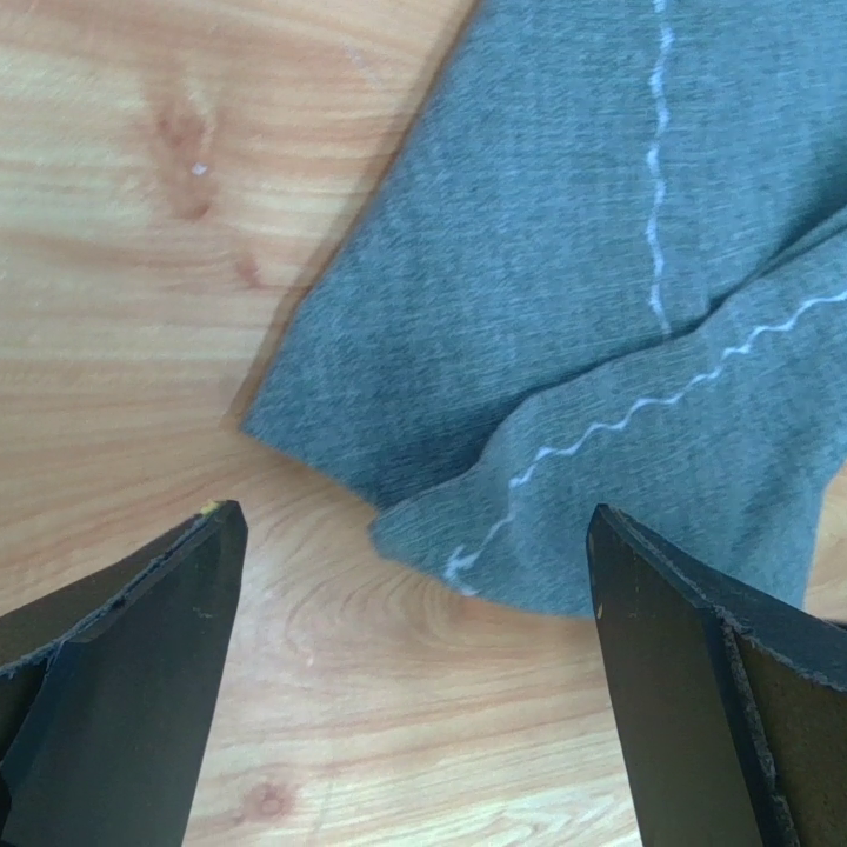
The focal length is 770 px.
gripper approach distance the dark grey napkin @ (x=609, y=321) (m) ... 0.107
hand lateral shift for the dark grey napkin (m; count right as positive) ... 0.062
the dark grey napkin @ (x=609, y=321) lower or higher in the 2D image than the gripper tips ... higher
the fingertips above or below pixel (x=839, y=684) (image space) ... above
